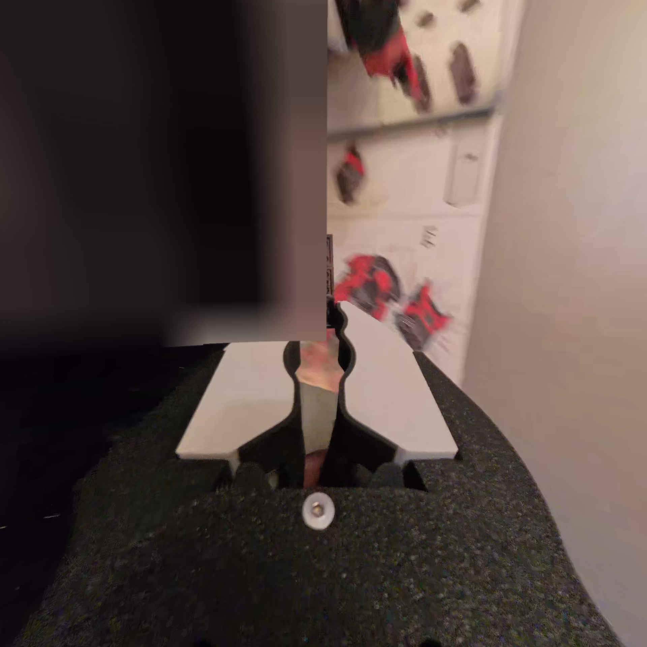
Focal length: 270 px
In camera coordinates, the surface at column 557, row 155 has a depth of 143 millimeters.
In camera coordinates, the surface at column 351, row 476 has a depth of 184 millimeters.
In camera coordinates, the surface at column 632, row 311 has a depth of 128 millimeters.
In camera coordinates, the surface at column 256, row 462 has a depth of 67 millimeters.
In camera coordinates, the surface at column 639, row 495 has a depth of 124 millimeters.
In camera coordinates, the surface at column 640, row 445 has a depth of 125 millimeters.
